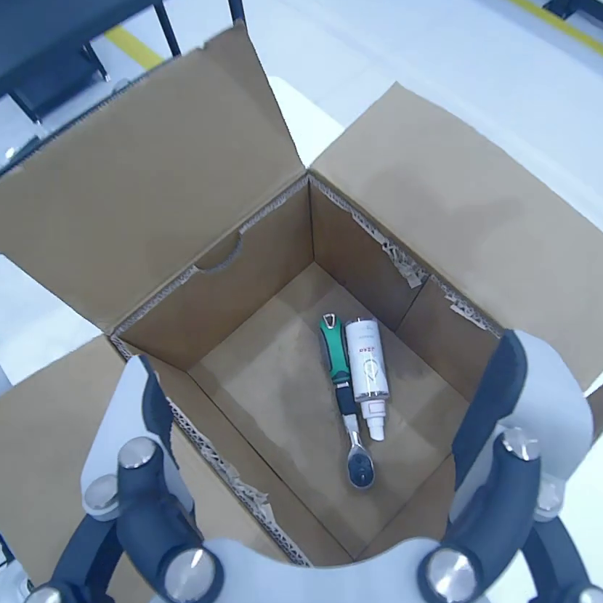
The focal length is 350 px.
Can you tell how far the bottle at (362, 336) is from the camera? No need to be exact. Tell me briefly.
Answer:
The depth of the bottle at (362, 336) is 389 mm.
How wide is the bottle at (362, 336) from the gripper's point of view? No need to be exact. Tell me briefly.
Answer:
The bottle at (362, 336) is roughly 37 mm across.
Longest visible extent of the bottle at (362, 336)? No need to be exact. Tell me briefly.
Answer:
A ruler laid along the bottle at (362, 336) would read about 131 mm.
